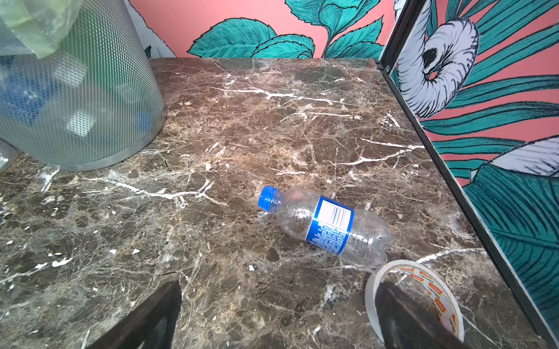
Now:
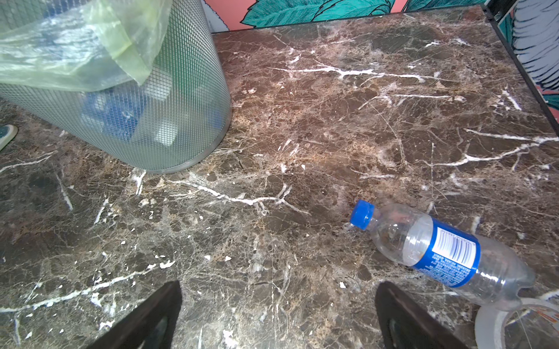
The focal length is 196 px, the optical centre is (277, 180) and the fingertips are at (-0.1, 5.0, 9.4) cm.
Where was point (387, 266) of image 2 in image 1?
[294, 247]
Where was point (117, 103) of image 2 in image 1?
[18, 81]
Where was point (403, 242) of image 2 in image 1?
[298, 217]
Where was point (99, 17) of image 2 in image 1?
out of view
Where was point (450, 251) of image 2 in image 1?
[331, 217]
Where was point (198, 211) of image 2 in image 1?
[112, 206]
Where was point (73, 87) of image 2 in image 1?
out of view
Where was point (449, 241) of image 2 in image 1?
[330, 210]
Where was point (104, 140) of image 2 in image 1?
[4, 124]
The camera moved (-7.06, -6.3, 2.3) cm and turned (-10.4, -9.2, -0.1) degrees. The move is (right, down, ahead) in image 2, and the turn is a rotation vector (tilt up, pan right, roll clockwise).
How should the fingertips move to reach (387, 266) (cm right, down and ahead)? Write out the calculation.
Same point in image 1: (294, 247)
Lens distortion: small
Corrected for the turn = (294, 247) rotated by (10.4, 9.2, 0.1) degrees = (325, 210)
Disparity in x = 325 - 387 = -62 px
Pixels from centre = 325 - 277 = 48 px
Depth = (focal length * move right - pixels from centre * move ahead) / disparity = (196 * (-7.06) - 48 * 2.3) / (-62) = (-1383.76 - 110.4) / (-62) = -1494.16 / (-62) = 24.1 cm
Right of the camera ~ 13.7 cm
Down from the camera ~ 9.8 cm
From the fingertips = (right, down, depth) - fingertips = (13.7, 9.8, 24.1) - (-0.1, 5.0, 9.4) = (13.8, 4.8, 14.7) cm
If I closed now, would that point be between the fingertips? no
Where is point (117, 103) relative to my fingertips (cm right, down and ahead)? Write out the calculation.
Same point in image 1: (18, 81)
Lens distortion: small
Corrected for the turn = (18, 81) rotated by (10.4, 9.2, 0.1) degrees = (70, 54)
Disparity in y = 54 - 103 = -49 px
Pixels from centre = 54 - 180 = -126 px
Depth = (focal length * move down - pixels from centre * move ahead) / disparity = (196 * (-6.3) - (-126) * 2.3) / (-49) = (-1234.8 - (-289.8)) / (-49) = -945 / (-49) = 19.3 cm
Right of the camera ~ -15.8 cm
Down from the camera ~ -7.1 cm
From the fingertips = (right, down, depth) - fingertips = (-15.8, -7.1, 19.3) - (-0.1, 5.0, 9.4) = (-15.7, -12.1, 9.9) cm
If I closed now, would that point be between the fingertips? no
